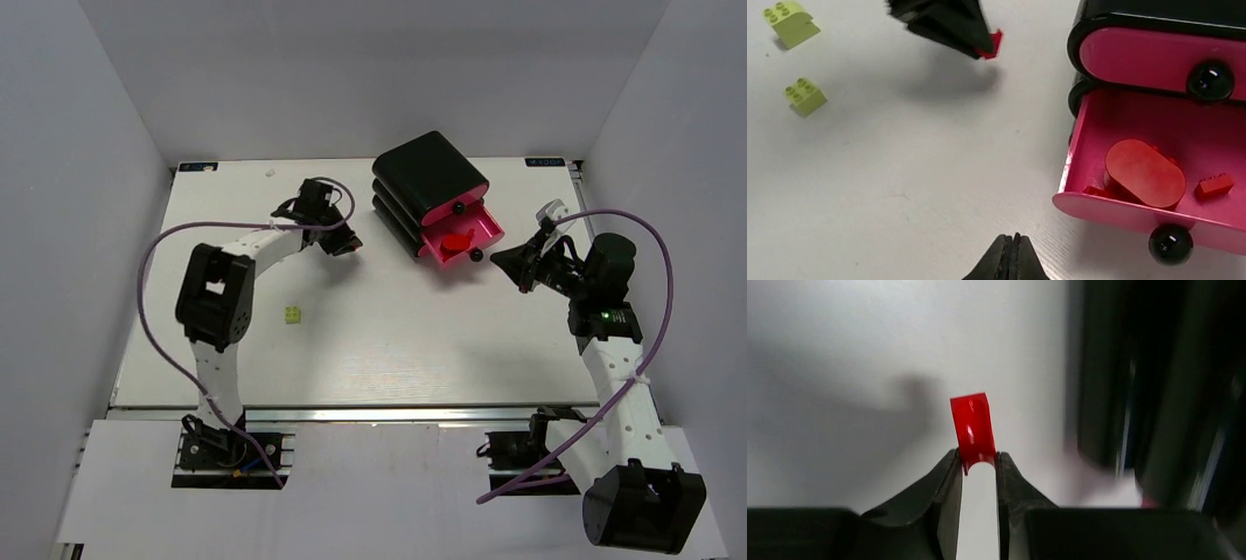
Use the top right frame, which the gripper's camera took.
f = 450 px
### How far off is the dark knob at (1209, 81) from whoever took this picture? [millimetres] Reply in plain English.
Along the camera's viewing axis, the dark knob at (1209, 81) is 283 mm out.

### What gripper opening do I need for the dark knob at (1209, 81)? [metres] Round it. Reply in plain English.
The true width of the dark knob at (1209, 81) is 0.03 m.

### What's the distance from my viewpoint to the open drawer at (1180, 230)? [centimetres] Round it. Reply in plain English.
The distance from the camera to the open drawer at (1180, 230) is 30 cm.

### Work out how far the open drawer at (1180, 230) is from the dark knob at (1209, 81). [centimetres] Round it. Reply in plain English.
The real-world distance between the open drawer at (1180, 230) and the dark knob at (1209, 81) is approximately 10 cm.

